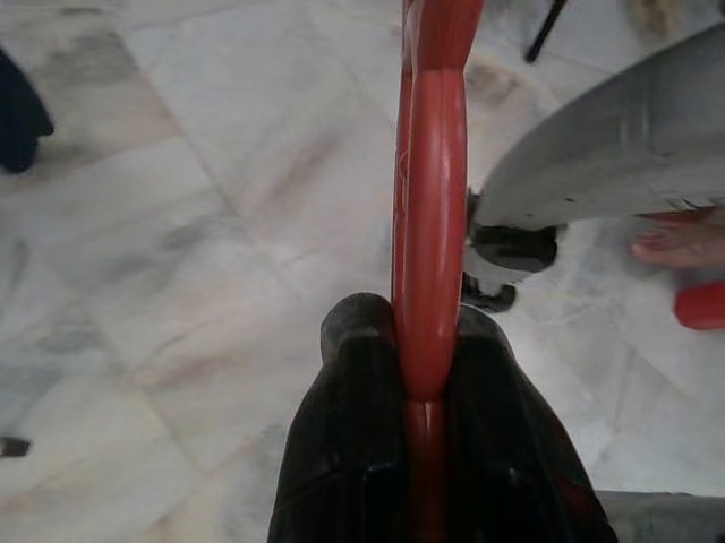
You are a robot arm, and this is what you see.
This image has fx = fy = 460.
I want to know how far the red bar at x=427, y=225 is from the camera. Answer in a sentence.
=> The red bar at x=427, y=225 has a depth from the camera of 2.7 inches.
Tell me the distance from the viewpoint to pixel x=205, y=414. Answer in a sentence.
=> Pixel x=205, y=414 sits 28.7 inches from the camera.
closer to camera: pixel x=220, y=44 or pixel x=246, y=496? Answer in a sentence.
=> Looking at pixel x=220, y=44 and pixel x=246, y=496, the camera sits closer to pixel x=246, y=496.
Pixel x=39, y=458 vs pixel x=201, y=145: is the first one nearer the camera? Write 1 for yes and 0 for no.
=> 1
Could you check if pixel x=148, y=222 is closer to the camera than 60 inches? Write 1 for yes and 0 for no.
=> 1
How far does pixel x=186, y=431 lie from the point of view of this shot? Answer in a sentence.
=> The estimated depth of pixel x=186, y=431 from the camera is 28.4 inches.
